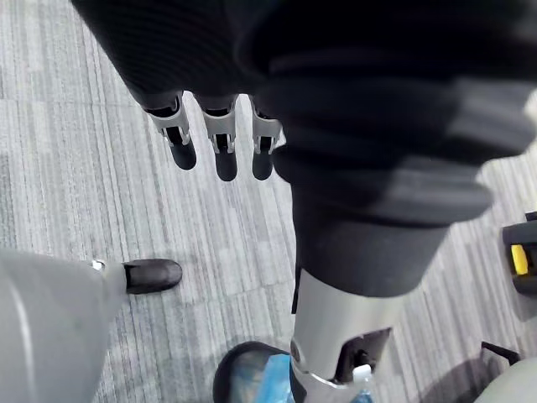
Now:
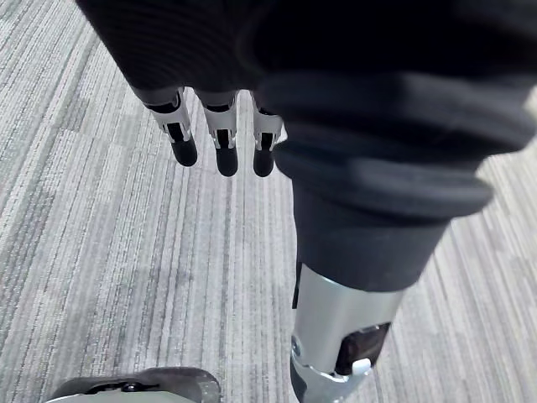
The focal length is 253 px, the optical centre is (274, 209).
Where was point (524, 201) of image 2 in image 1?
hidden
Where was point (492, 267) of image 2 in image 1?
hidden
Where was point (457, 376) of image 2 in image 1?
hidden
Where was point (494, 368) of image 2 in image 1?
hidden
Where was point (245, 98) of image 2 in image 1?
hidden
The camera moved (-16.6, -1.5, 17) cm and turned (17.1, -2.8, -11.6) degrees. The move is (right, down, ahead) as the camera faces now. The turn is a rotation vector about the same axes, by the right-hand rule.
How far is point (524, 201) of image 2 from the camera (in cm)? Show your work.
Same point in image 1: hidden, so can't triangulate
Depth by eye ≈ 100.9 cm
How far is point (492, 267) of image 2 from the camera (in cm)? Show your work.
Same point in image 1: hidden, so can't triangulate
Depth by eye ≈ 72.7 cm
